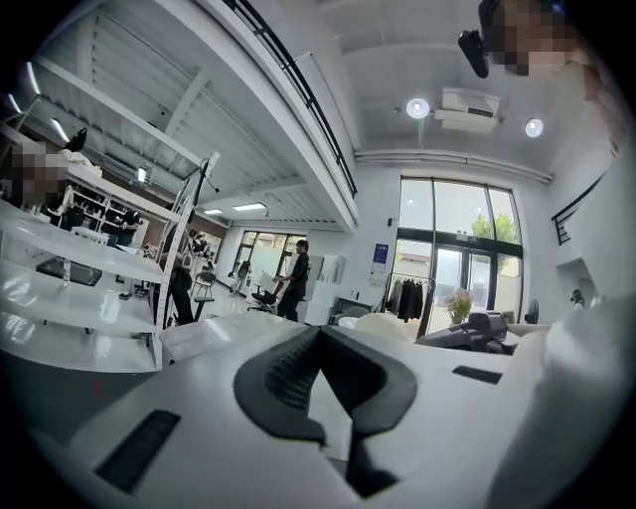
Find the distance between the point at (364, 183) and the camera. Roughly 392.3 centimetres from the viewpoint.
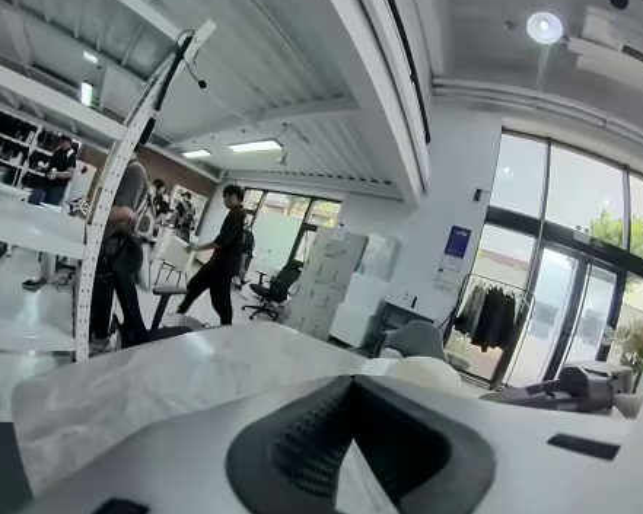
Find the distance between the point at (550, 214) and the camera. Roughly 234.2 centimetres from the viewpoint.
